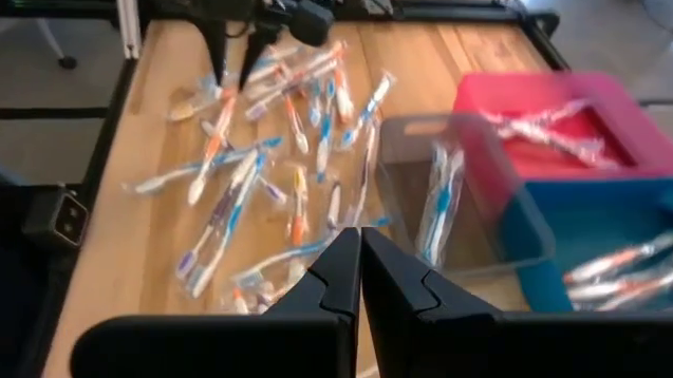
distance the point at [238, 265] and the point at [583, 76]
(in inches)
around 22.3 inches

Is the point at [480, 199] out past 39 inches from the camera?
no

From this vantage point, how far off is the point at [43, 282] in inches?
around 13.3 inches

